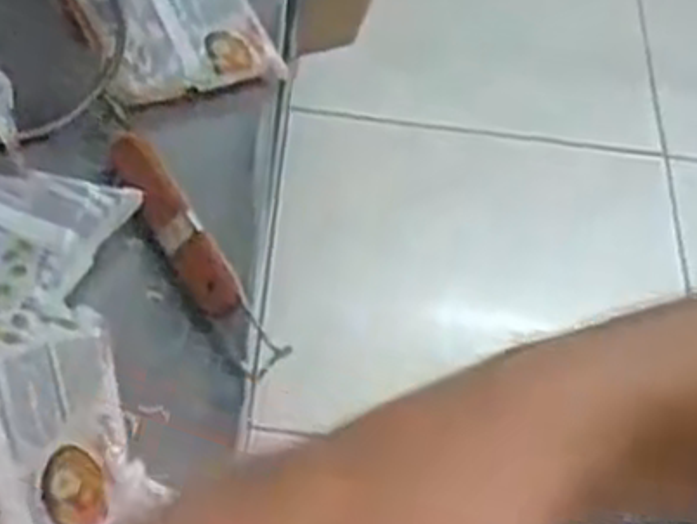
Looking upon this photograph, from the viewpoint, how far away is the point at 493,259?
201.5cm

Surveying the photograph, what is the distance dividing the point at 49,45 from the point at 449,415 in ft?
1.93

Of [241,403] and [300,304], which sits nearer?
[241,403]

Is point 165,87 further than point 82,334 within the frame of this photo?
Yes

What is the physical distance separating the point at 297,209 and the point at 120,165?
119.7 centimetres

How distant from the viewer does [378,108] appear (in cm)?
227.2

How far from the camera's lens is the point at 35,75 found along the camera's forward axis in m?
0.82

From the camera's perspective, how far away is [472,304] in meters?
2.07

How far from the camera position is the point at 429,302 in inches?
79.50

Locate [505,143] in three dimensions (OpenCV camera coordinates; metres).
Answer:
(0.235, -0.179, 1.952)

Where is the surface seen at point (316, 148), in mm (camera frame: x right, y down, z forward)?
(-49, -173, 1957)

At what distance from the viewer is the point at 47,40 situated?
81.7 cm

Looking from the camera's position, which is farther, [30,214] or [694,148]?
[694,148]

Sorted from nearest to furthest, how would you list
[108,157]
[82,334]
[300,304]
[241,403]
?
1. [82,334]
2. [241,403]
3. [108,157]
4. [300,304]

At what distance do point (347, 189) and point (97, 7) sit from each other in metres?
1.20

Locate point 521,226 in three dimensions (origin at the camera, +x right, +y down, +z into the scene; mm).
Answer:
(263, -55, 1998)

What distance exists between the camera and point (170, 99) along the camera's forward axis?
2.569 ft

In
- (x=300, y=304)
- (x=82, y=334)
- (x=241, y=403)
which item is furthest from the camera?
(x=300, y=304)

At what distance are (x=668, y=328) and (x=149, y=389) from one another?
1.222 ft

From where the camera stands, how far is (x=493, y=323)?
2070mm

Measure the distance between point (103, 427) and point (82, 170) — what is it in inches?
10.47

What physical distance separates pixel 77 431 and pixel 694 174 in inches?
66.15

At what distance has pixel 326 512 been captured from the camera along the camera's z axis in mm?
286
